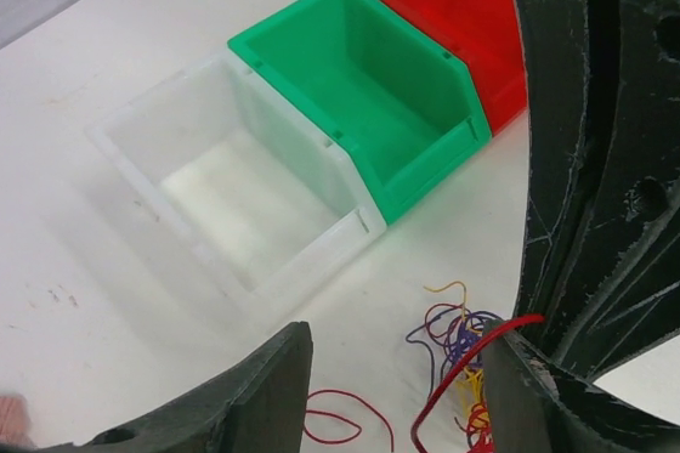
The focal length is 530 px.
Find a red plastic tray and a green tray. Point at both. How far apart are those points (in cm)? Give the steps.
Red plastic tray: at (453, 1), depth ~ 51.1 cm
Green tray: at (378, 85), depth ~ 48.2 cm
Difference across the image ~ 11.7 cm
Depth difference = 51.1 - 48.2 = 2.9 cm
Distance = sqrt(difference across the image**2 + depth difference**2) = sqrt(11.7**2 + 2.9**2) = 12.1 cm
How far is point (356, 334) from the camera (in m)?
0.39
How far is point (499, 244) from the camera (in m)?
0.42
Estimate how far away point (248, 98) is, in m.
0.41
